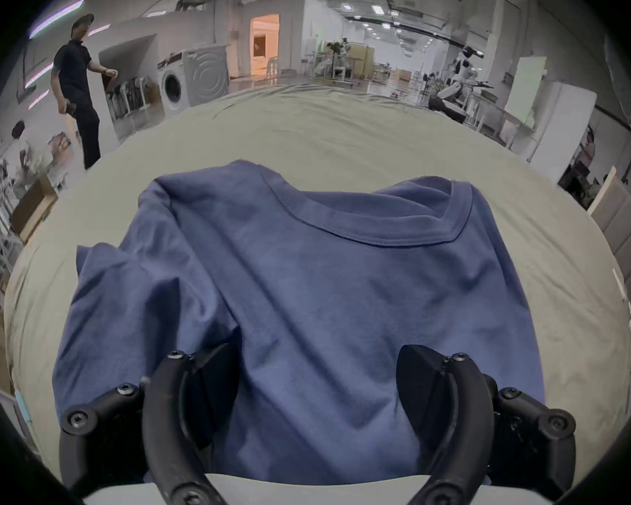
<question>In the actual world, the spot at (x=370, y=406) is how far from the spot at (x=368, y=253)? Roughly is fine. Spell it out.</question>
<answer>one hundred seven millimetres</answer>
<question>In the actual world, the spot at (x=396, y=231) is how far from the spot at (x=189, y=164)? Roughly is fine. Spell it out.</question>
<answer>two hundred thirty-four millimetres</answer>
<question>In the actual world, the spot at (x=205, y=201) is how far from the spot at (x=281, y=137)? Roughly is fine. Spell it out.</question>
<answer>one hundred thirty-eight millimetres</answer>
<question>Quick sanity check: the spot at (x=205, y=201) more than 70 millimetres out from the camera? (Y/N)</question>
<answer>Y</answer>
